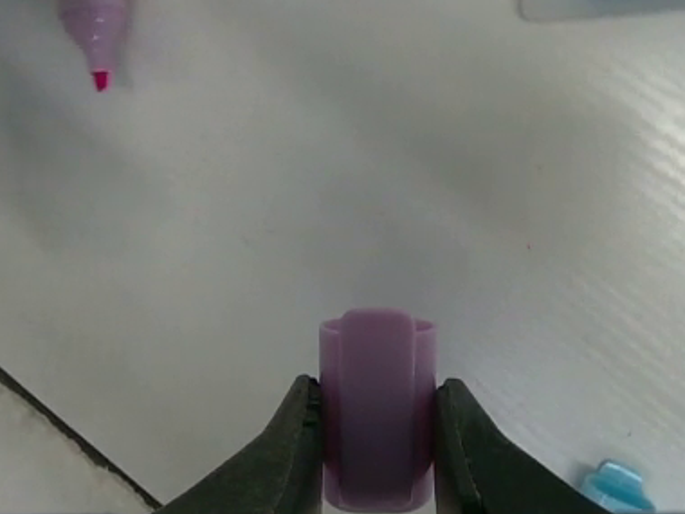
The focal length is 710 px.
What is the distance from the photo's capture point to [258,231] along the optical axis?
25.9 centimetres

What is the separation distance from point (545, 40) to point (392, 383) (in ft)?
0.44

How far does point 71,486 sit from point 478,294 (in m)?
0.19

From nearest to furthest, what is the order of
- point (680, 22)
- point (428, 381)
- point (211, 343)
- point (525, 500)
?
point (525, 500) → point (428, 381) → point (680, 22) → point (211, 343)

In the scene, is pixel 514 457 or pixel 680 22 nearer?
pixel 514 457

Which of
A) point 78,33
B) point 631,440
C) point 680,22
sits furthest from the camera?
point 78,33

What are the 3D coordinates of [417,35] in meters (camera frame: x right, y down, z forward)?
(0.024, -0.071, 0.230)

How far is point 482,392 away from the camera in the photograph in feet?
0.79

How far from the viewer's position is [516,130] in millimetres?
224

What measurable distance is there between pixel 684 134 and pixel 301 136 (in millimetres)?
124

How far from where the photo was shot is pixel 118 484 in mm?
296

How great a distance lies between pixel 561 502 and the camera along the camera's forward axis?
8.0cm

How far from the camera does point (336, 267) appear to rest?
252 mm

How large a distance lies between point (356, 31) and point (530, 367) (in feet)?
0.41

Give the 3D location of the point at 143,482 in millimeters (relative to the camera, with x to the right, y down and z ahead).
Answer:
(-82, 93, 294)

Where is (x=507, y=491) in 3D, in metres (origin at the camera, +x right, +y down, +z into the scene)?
(0.020, 0.028, 0.084)

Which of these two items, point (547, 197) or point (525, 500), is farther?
point (547, 197)

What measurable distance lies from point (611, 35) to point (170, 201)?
0.536ft

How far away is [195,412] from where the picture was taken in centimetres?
28.0

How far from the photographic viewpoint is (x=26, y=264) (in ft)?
0.97

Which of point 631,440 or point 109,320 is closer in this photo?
point 631,440

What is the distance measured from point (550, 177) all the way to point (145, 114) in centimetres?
14.8

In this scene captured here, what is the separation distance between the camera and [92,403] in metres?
0.30
